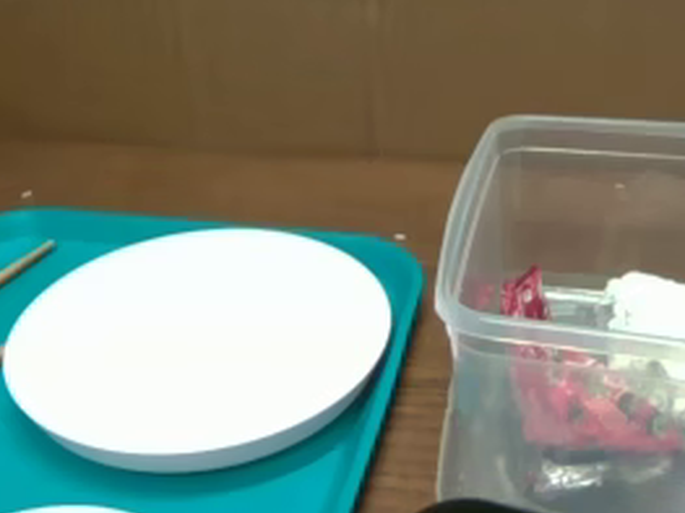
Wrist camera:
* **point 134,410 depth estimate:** 384 mm
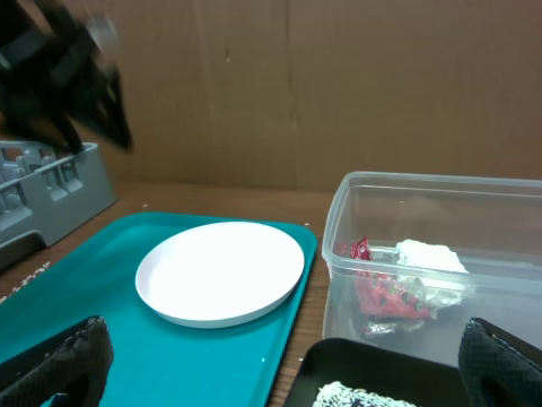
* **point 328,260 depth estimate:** 272 mm
